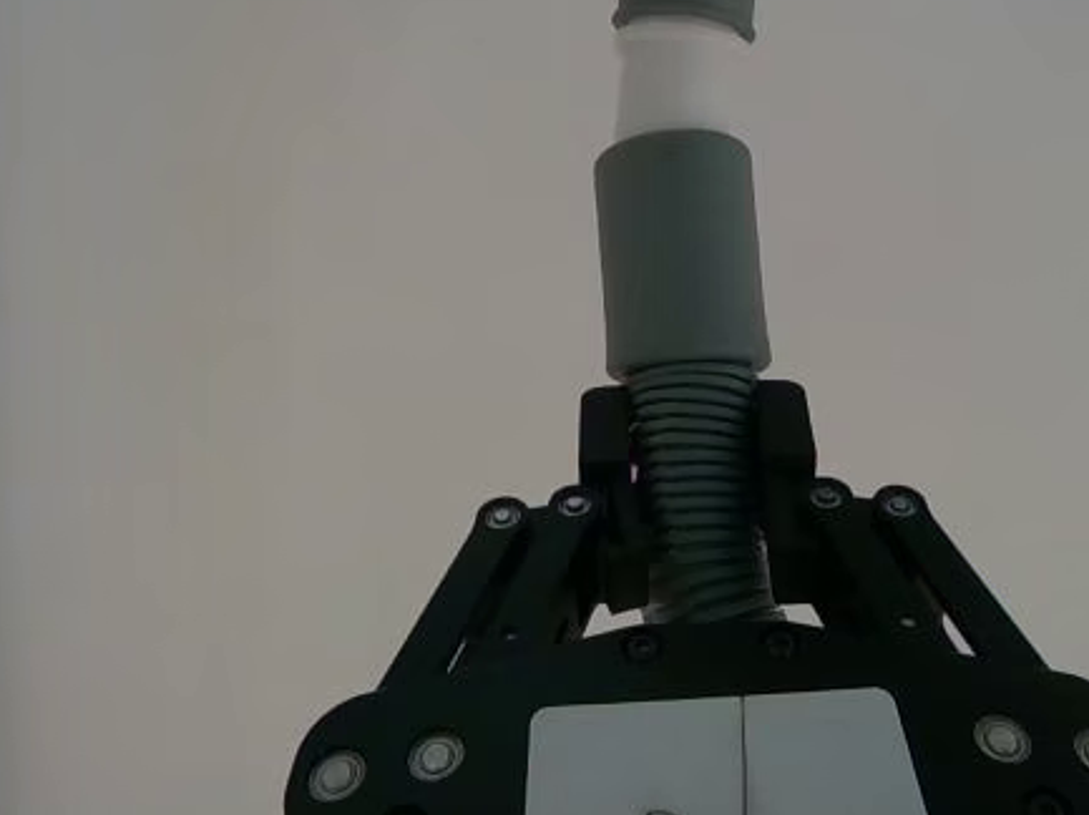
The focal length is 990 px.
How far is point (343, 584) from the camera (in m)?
0.484
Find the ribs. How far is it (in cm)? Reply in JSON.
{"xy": [695, 506], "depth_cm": 15.8}
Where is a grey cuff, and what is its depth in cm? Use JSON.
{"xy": [680, 247], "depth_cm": 16.5}
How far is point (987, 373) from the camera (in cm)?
48.4
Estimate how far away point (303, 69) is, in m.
0.469
